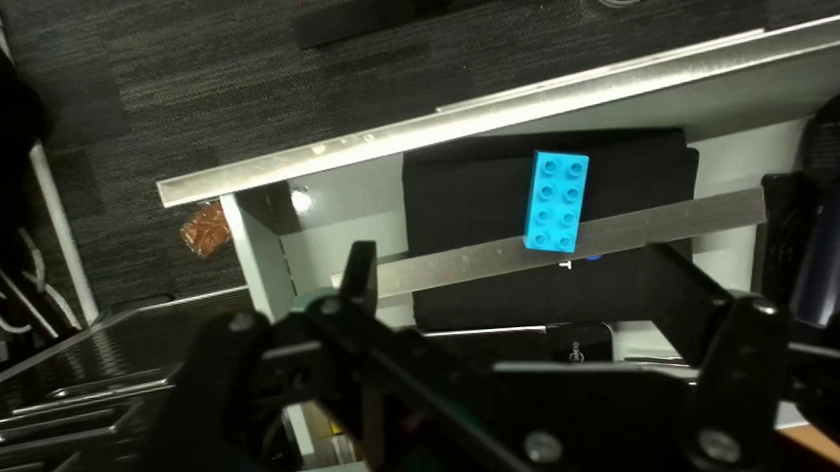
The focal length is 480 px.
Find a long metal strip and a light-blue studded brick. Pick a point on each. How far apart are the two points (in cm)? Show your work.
Long metal strip: at (670, 216), depth ≈ 34.1 cm
Light-blue studded brick: at (556, 202), depth ≈ 31.8 cm
Gap in the image plane ≈ 8.7 cm
Depth gap = 34.1 - 31.8 = 2.3 cm
Straight-line distance = √(gap in the image plane² + depth gap²) = √(8.7² + 2.3²) = 9.0 cm
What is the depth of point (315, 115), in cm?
113.6
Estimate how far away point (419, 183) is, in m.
0.364
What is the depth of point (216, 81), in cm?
115.0
